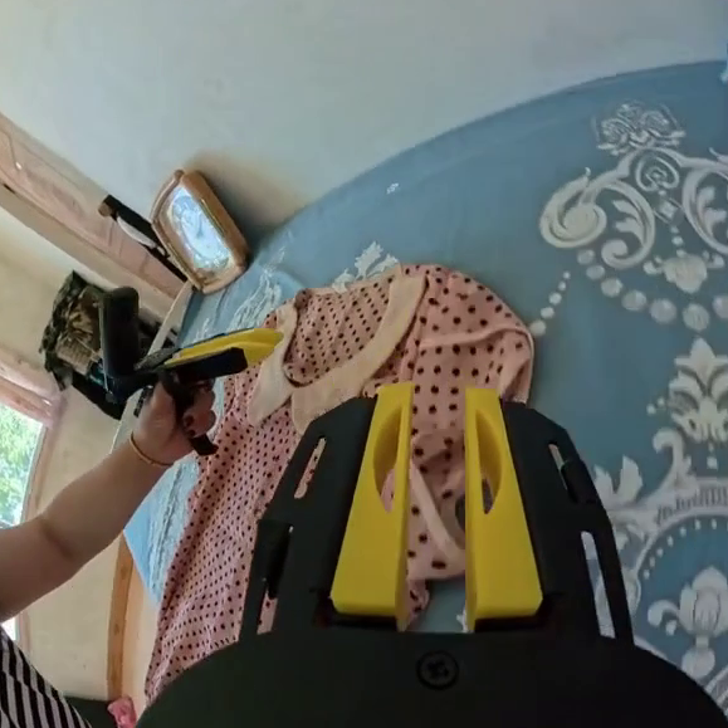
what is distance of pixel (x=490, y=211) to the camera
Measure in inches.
about 12.7 inches

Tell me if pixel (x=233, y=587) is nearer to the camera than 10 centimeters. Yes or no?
no

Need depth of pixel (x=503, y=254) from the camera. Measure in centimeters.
about 28.4 centimeters

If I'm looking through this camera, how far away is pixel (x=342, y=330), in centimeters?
about 40.1 centimeters

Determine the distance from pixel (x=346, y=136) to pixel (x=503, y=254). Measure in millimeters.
about 481 millimeters

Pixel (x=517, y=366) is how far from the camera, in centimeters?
about 21.3 centimeters

